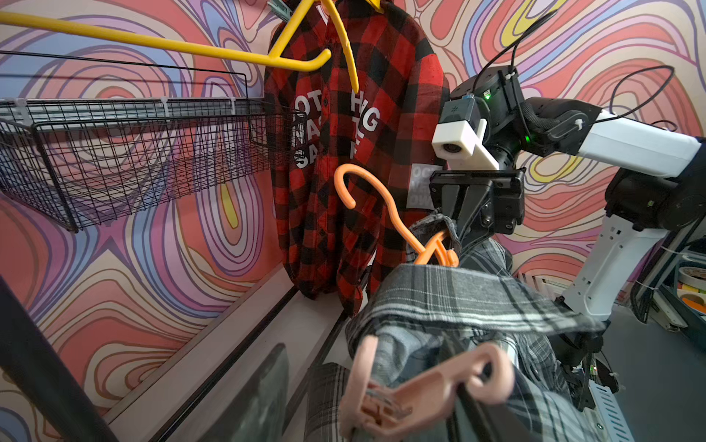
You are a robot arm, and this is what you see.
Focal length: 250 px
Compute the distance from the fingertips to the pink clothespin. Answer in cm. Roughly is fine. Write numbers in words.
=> Three centimetres.
